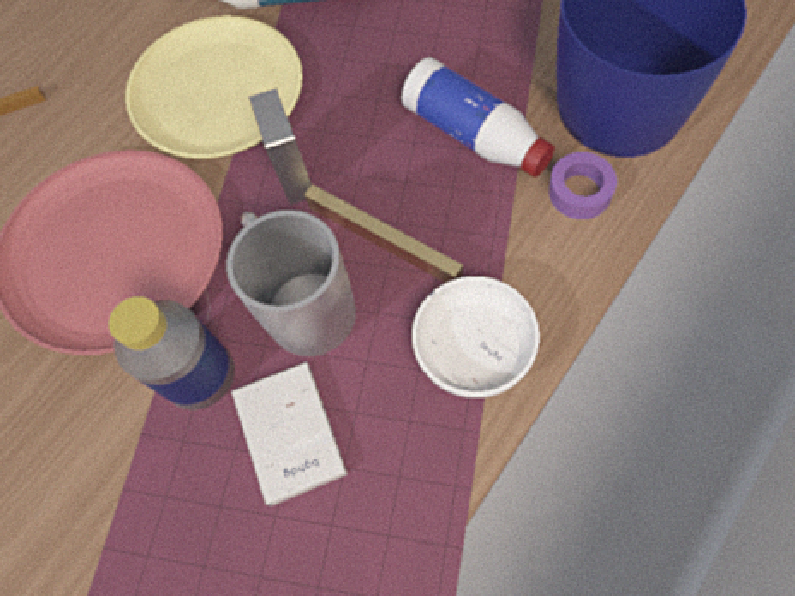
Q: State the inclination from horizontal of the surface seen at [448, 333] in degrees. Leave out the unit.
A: 0
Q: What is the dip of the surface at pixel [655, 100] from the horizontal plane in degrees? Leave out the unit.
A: 86
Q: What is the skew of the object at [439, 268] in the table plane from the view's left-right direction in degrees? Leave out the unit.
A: 33
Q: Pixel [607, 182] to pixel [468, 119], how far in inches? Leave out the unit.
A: 4.8
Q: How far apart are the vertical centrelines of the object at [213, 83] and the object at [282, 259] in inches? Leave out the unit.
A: 9.2
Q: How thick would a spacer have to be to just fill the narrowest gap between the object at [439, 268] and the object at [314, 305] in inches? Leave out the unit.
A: 1.6
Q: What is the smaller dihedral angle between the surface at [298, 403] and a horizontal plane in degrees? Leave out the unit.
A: 0
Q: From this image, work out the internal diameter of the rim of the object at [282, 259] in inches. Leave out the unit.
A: 2.6
